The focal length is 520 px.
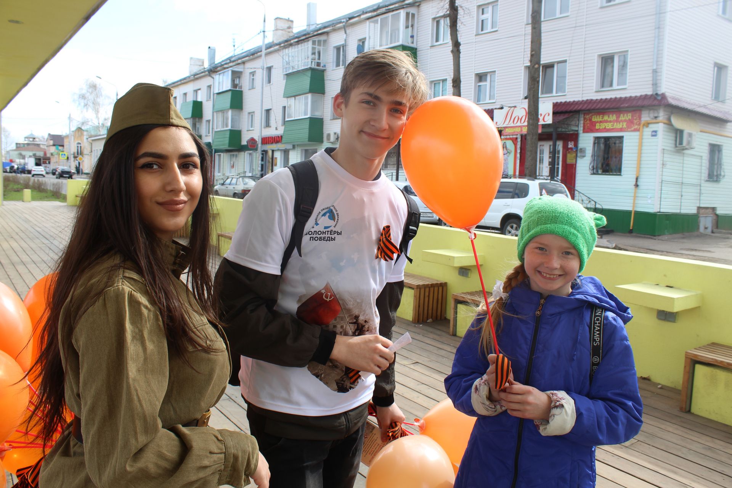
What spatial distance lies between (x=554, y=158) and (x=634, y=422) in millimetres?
16790

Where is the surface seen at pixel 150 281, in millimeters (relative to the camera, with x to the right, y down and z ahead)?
(-427, 74, 1025)

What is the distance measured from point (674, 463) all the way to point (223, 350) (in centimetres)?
300

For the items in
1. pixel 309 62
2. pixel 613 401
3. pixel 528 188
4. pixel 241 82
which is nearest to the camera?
pixel 613 401

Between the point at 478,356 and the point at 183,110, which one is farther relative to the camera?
the point at 183,110

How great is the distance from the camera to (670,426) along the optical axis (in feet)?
11.5

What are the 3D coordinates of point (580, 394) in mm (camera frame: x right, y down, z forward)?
(652, 456, 1576)

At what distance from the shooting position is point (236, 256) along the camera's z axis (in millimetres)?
1467

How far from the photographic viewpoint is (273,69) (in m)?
30.9

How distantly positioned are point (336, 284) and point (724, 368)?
3.34m

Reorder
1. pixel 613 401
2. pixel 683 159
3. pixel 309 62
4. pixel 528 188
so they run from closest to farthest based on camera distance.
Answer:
pixel 613 401
pixel 528 188
pixel 683 159
pixel 309 62

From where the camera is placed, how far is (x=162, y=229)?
1170 mm

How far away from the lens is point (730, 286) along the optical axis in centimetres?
383

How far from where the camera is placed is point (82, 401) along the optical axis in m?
0.94

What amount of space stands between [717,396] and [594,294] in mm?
2781

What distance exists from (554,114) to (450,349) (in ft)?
46.4

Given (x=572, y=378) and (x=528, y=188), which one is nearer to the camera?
(x=572, y=378)

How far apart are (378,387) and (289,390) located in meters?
0.46

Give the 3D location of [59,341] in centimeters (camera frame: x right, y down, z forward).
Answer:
(-58, 18, 98)

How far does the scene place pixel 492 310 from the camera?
1.73 m

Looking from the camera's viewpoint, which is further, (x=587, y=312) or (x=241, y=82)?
(x=241, y=82)

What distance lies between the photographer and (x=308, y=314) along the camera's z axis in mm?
1534

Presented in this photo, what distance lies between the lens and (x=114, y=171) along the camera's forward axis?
109 centimetres
